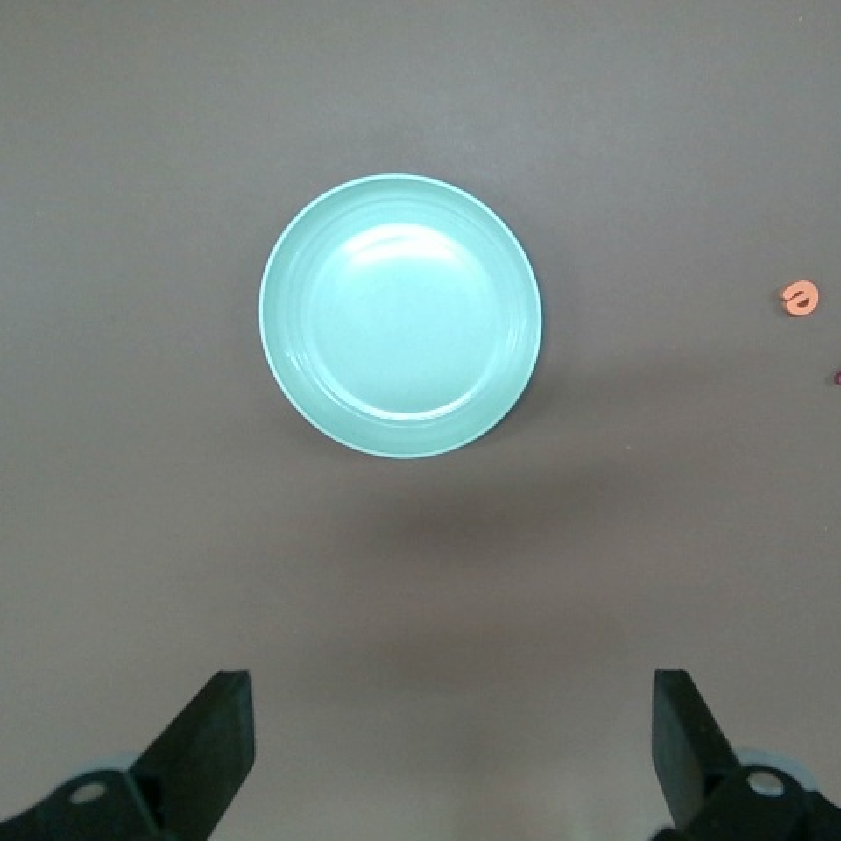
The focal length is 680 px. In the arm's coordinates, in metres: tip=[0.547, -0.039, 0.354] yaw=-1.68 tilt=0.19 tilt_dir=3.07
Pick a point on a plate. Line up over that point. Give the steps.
Plate: pixel (400, 310)
Going straight down, the gripper lands at: (479, 384)
Offset right in the image: about -0.056 m
Offset up in the image: about 0.054 m
Image right, in the arm's axes = (cos(yaw), sin(yaw)) = (cos(-1.68), sin(-1.68)) = (-0.109, -0.994)
Image up, in the arm's axes = (-sin(yaw), cos(yaw)) = (0.994, -0.109)
Move = offset right * image right + offset up * image up = -0.056 * (-0.109, -0.994) + 0.054 * (0.994, -0.109) = (0.060, 0.050) m
New position = tip + move = (0.547, -0.039) + (0.060, 0.050) = (0.607, 0.011) m
Length of the move = sqrt(0.060^2 + 0.050^2) = 0.078 m
Lined up already (within 0.02 m)? 0.078 >= 0.02, so no
